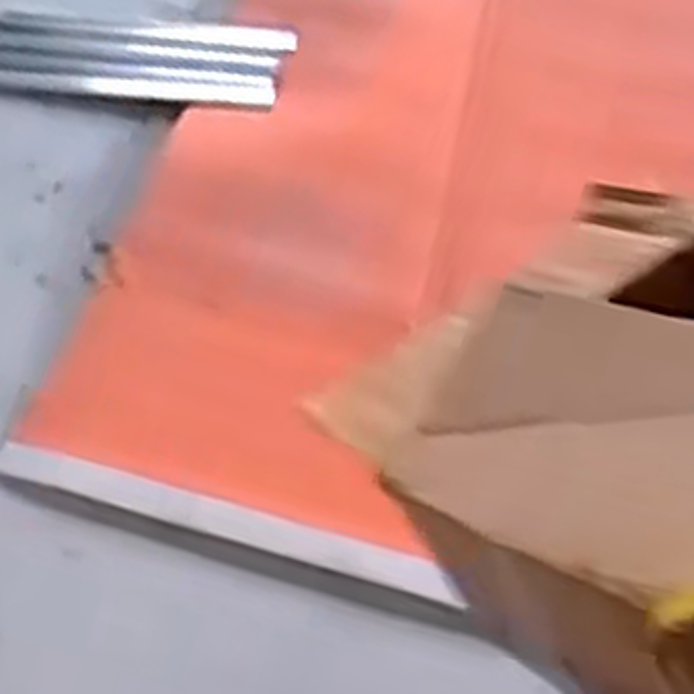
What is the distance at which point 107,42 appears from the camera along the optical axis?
73.31 inches

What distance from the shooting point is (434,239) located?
1.724 metres

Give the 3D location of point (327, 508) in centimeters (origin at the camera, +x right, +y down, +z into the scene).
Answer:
(-2.0, 16.2, 156.0)

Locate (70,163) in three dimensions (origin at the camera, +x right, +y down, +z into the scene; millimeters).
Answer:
(-318, -213, 1761)

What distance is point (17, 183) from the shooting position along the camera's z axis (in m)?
1.745

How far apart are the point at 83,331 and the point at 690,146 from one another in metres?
0.705

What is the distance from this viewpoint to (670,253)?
3.204 ft

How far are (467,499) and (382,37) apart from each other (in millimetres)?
1126

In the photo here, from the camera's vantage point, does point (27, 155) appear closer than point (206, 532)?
No

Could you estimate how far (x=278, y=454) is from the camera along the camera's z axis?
1.592m

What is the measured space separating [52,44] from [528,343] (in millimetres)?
1154

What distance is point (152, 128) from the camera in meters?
1.789

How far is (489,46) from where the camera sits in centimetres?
182.2

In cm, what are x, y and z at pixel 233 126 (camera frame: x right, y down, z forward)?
(-13.3, -25.7, 179.2)

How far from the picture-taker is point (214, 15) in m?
1.875

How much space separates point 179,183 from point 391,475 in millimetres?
911

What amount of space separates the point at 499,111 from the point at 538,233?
0.169m

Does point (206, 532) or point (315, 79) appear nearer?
point (206, 532)

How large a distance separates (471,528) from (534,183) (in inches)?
39.61

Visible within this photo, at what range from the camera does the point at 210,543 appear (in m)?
1.541
